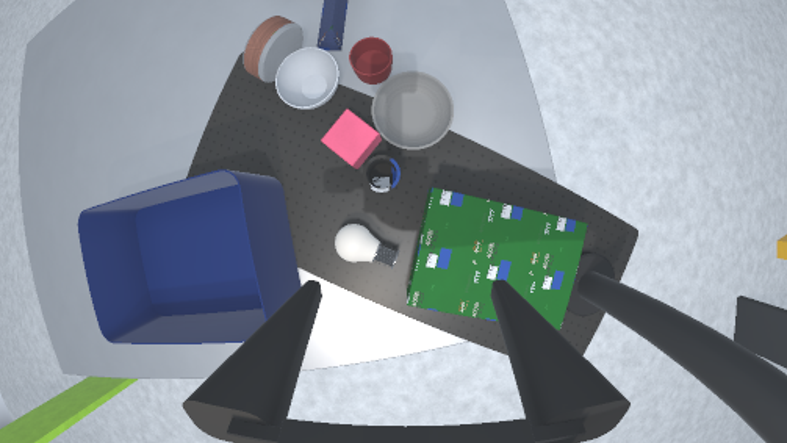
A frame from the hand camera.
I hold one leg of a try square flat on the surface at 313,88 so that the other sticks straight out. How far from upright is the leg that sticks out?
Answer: about 1 degree
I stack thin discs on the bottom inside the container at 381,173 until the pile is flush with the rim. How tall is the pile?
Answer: about 35 millimetres
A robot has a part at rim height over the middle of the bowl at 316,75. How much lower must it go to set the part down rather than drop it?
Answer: about 38 millimetres
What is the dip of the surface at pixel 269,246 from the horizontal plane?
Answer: about 90 degrees
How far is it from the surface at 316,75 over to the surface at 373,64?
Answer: about 76 millimetres
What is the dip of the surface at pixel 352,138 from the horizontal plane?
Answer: about 0 degrees
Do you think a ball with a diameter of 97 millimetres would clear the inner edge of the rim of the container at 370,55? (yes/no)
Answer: no
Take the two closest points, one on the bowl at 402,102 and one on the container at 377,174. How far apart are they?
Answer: about 16 millimetres
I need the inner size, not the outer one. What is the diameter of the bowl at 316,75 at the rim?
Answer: about 78 millimetres
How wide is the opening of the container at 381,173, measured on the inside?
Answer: about 35 millimetres
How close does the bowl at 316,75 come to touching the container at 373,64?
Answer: about 16 millimetres
